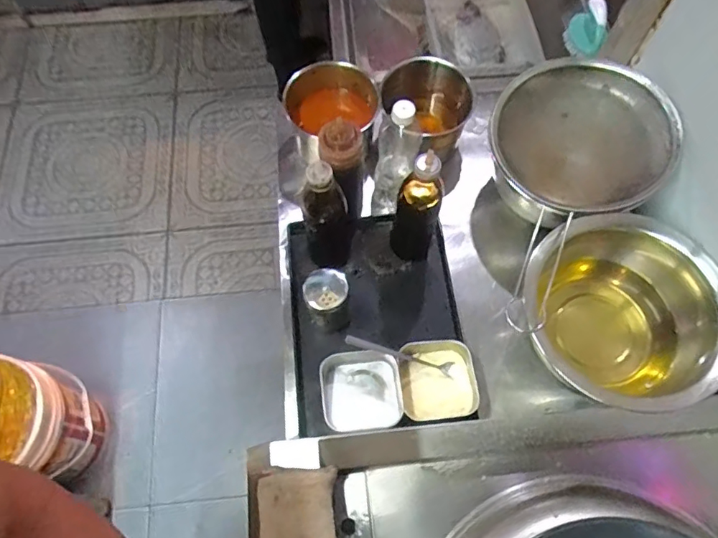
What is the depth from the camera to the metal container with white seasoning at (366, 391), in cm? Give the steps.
Edges: (320, 391), (402, 391)
Actual span across the view ~ 11.6 cm
Span in pixels = 402 - 320 = 82 px
Focal length ~ 520 px
Distance from the camera = focal length * actual span / span in pixels = 520 * 11.6 / 82 = 73.6 cm
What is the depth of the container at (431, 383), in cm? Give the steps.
Edges: (439, 340), (439, 420)
Actual span across the view ~ 11.6 cm
Span in pixels = 420 - 340 = 80 px
Distance from the camera = focal length * actual span / span in pixels = 520 * 11.6 / 80 = 75.4 cm
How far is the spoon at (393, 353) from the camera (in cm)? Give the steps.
Edges: (346, 336), (449, 370)
Actual span across the view ~ 15.6 cm
Span in pixels = sqrt((449 - 346)**2 + (370 - 336)**2) = 108 px
Distance from the camera = focal length * actual span / span in pixels = 520 * 15.6 / 108 = 75.1 cm
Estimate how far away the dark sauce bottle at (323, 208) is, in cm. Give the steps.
Edges: (317, 160), (335, 268)
Actual span across the view ~ 15.7 cm
Span in pixels = sqrt((335 - 317)**2 + (268 - 160)**2) = 109 px
Distance from the camera = focal length * actual span / span in pixels = 520 * 15.7 / 109 = 74.9 cm
